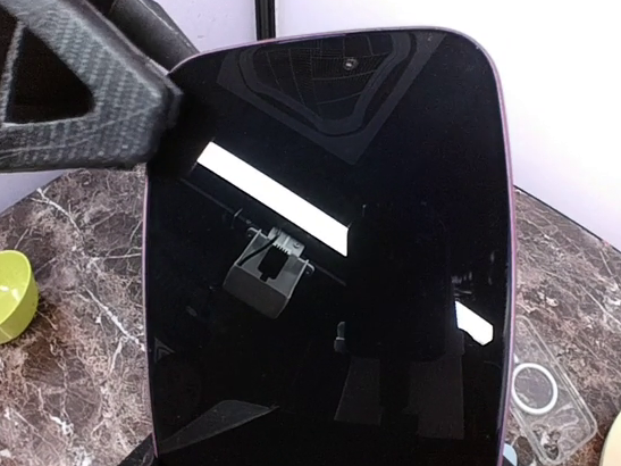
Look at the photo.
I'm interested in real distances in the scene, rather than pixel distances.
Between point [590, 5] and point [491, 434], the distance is 0.53 m.
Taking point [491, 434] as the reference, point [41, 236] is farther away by 0.38 m.
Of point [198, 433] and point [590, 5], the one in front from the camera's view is point [198, 433].
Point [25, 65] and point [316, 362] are 0.10 m apart.
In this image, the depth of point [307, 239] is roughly 0.07 m.
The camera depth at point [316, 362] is 0.07 m.
